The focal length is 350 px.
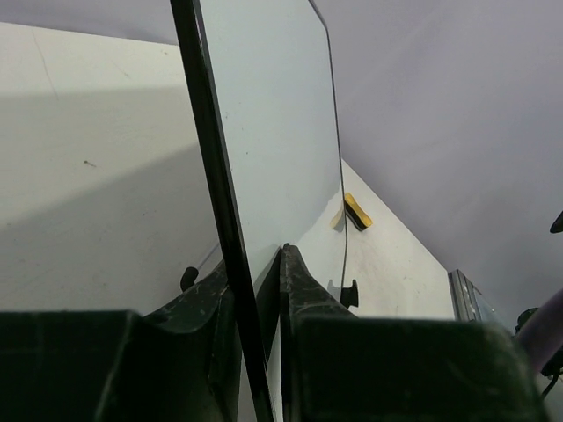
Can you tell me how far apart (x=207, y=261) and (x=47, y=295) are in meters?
0.128

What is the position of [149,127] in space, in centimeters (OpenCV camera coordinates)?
(-13.2, -9.1, 36.2)

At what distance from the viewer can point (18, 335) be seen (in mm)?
33

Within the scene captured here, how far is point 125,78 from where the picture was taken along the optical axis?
384 millimetres

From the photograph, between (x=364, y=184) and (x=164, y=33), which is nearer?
(x=164, y=33)

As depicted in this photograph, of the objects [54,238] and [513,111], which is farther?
[513,111]

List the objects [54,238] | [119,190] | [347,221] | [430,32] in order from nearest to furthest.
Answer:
[54,238]
[119,190]
[347,221]
[430,32]

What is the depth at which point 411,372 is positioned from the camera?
0.100 feet

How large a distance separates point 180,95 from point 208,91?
392 mm

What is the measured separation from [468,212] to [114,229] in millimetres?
795

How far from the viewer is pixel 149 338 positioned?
0.039m

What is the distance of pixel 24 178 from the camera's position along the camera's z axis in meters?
0.236

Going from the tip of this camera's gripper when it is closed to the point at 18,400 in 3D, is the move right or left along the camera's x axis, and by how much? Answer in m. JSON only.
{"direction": "left", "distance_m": 0.017}

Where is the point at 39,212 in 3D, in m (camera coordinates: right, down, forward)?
(-0.158, -0.001, 0.229)

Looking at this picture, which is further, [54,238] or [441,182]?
[441,182]

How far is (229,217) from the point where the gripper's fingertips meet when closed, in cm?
5.8

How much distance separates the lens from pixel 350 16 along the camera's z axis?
0.742m

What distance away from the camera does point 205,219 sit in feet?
1.112

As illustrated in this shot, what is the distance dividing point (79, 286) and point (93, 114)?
0.175 m

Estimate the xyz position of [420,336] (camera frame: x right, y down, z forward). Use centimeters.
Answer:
(1.4, 1.2, 3.2)

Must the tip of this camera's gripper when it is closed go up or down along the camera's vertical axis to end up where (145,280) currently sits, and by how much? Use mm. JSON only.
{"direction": "down", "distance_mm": 32}

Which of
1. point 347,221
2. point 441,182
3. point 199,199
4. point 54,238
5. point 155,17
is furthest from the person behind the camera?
point 441,182

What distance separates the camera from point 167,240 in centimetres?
29.0

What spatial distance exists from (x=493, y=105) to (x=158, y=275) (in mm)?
759

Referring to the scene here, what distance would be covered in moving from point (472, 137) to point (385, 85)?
221mm

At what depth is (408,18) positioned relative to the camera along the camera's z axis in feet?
2.327

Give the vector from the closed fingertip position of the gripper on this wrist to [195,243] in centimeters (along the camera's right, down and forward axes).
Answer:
(-6.6, 1.0, 16.0)
